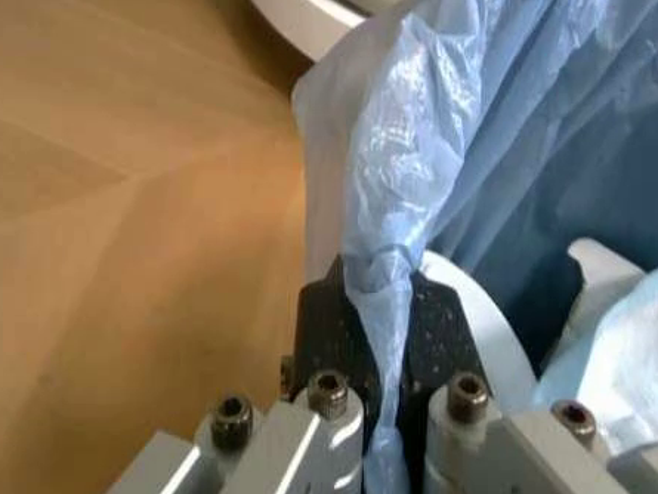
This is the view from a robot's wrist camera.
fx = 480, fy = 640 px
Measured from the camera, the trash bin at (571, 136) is 7 in away.
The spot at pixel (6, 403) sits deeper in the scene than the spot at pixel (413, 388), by 10 in.
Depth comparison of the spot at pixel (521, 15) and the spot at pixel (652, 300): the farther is the spot at pixel (652, 300).
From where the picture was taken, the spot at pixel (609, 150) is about 8 in away.
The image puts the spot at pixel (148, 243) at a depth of 17 in.
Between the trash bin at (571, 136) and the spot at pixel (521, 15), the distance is 3 in.
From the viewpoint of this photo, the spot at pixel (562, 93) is 7 in away.
